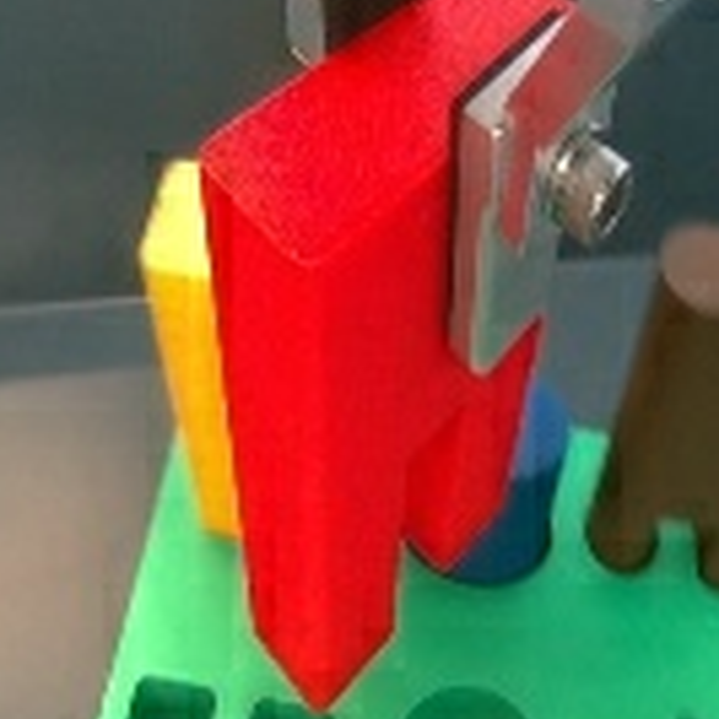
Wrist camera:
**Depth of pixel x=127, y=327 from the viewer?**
roughly 40.8 centimeters

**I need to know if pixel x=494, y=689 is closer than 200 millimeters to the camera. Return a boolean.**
false

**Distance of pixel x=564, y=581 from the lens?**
roughly 28.7 centimeters

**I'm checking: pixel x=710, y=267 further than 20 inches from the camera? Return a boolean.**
false

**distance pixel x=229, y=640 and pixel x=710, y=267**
roughly 17.2 centimeters

